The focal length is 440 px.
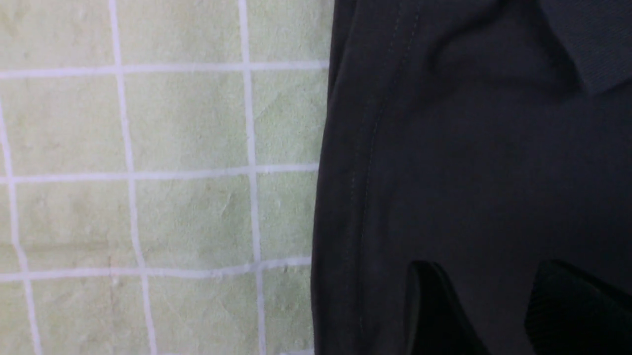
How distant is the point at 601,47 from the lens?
17.2 centimetres

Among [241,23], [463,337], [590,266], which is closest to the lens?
[463,337]

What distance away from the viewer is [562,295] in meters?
0.100

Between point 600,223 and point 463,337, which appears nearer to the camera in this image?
point 463,337

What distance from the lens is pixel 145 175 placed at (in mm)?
177

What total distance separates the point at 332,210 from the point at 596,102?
11.4 centimetres

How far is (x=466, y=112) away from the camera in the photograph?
0.175 m

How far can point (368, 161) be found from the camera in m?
0.177

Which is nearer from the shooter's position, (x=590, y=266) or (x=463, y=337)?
(x=463, y=337)

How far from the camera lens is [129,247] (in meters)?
0.182

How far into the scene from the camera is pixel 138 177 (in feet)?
0.579

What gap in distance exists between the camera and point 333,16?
165 mm

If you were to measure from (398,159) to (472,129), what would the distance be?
3.1 cm

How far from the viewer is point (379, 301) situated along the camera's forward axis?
0.189 meters

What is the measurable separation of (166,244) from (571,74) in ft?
0.572

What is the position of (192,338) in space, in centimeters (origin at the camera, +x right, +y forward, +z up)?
(-5.3, 19.0, -6.6)

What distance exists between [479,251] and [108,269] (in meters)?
0.153

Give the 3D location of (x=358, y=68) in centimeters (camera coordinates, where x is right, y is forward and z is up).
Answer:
(1.5, 16.4, 4.2)

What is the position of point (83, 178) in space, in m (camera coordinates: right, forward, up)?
(-0.092, 0.175, 0.002)

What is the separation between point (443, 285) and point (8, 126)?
0.168 meters

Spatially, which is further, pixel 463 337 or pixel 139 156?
pixel 139 156

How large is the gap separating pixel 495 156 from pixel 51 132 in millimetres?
173

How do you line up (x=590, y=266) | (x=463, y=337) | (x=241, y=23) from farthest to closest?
(x=590, y=266), (x=241, y=23), (x=463, y=337)
